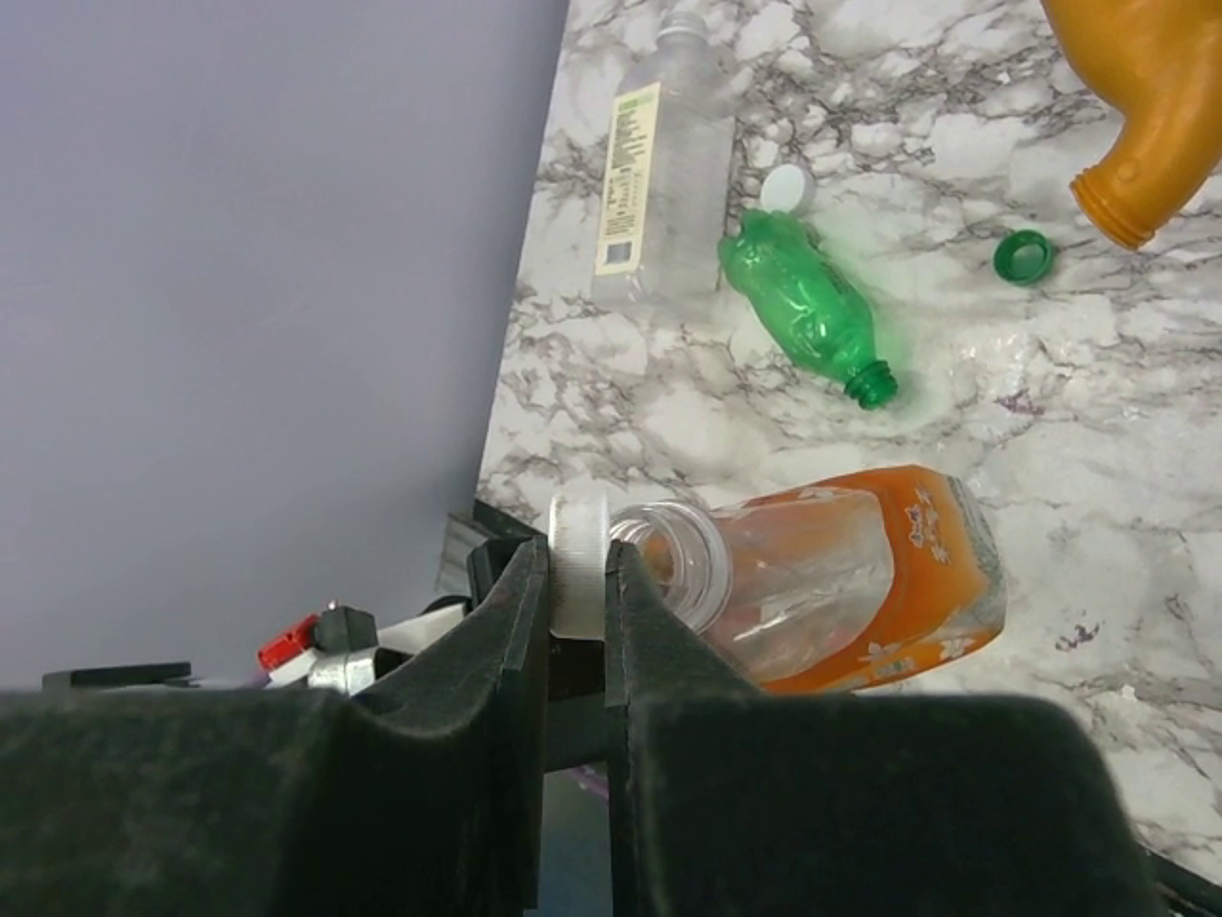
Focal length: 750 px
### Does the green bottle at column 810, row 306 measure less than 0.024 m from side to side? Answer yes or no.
No

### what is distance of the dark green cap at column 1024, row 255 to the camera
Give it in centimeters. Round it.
I'd estimate 43 cm.

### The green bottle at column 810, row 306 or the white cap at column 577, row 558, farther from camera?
It's the green bottle.

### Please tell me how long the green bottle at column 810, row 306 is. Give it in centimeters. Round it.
around 16 cm

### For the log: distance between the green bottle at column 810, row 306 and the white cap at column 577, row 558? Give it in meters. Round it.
That's roughly 0.38 m.

